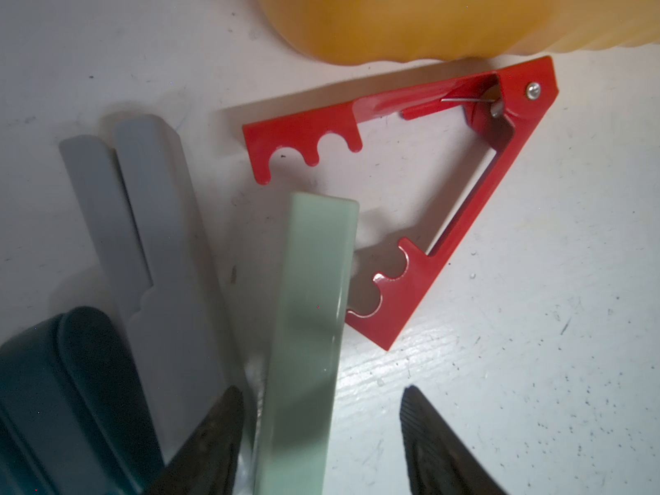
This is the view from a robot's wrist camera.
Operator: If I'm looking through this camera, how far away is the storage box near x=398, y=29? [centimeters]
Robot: 9.6 cm.
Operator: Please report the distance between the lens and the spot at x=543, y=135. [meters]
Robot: 0.158 m.
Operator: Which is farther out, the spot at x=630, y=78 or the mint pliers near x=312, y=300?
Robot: The spot at x=630, y=78.
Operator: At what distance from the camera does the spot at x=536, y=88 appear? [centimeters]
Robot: 12.5 cm.
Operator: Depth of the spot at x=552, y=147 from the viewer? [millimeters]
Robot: 159 mm.
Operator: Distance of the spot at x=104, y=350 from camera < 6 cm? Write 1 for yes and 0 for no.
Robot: 0
